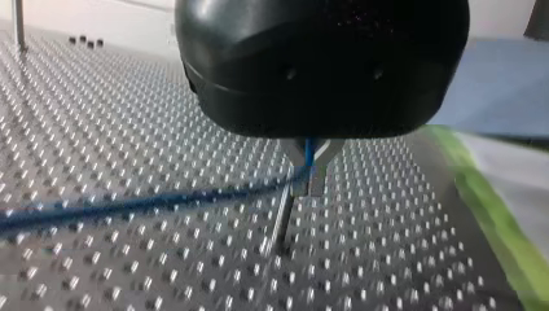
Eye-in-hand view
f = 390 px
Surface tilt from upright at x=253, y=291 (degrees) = 90
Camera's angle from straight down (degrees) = 68
